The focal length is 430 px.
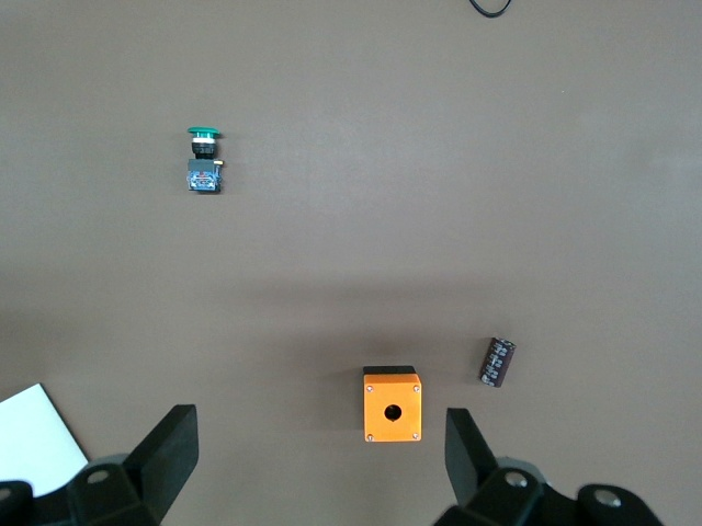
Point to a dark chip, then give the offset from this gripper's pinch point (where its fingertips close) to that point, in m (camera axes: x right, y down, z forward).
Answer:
(497, 362), offset (0.204, 0.072, 0.406)

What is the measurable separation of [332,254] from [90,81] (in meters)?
0.384

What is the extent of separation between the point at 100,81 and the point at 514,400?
2.314 feet

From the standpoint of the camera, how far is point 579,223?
0.570 m

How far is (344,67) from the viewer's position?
1.778 ft

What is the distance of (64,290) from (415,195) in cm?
49.4

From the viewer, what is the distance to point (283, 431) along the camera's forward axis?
60.4 centimetres

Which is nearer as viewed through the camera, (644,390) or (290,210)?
(290,210)

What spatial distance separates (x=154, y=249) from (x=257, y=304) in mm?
156

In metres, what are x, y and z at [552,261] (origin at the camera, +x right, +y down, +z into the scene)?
(0.270, -0.005, 0.576)

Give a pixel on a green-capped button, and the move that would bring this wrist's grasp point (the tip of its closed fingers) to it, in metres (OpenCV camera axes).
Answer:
(203, 159), offset (-0.178, -0.192, 0.367)

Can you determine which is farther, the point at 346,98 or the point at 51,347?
the point at 51,347

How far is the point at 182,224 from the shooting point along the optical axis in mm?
565

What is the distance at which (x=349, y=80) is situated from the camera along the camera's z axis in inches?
21.42

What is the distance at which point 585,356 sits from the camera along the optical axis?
1.948 feet

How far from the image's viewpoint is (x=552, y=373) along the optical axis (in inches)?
23.48

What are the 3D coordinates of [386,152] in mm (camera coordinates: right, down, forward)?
(43, -147, 556)

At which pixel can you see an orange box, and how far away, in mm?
[392,404], 551 mm

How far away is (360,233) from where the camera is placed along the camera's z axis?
1.868 feet
